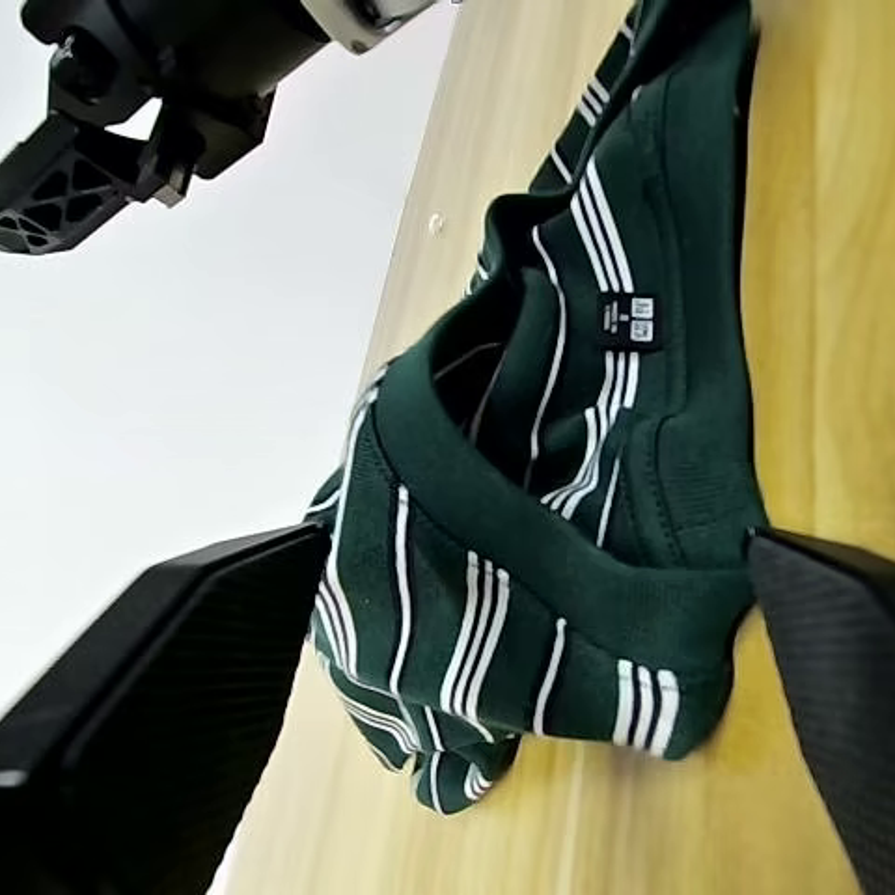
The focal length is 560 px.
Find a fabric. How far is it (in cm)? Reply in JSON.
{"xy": [537, 511], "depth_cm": 12.3}
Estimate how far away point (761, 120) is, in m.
0.143
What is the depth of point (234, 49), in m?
0.185
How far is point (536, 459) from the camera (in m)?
0.163
